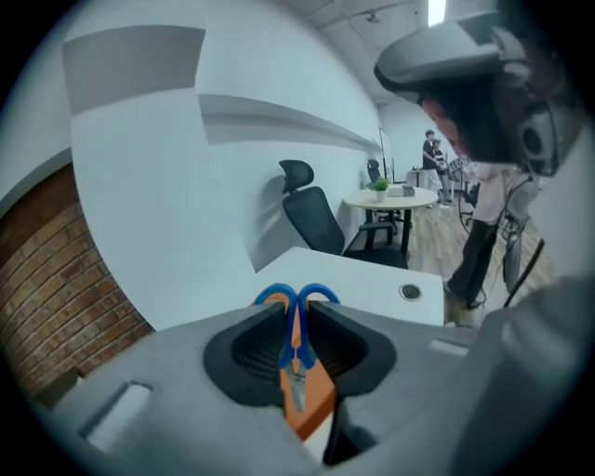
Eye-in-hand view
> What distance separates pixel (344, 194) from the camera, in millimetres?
1648 mm
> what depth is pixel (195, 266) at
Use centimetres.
38.7 cm
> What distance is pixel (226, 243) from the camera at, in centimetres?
46.2 cm
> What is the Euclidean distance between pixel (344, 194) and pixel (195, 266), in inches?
65.5 in
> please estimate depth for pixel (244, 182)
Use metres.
0.684 m
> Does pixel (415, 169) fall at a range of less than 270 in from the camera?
Yep
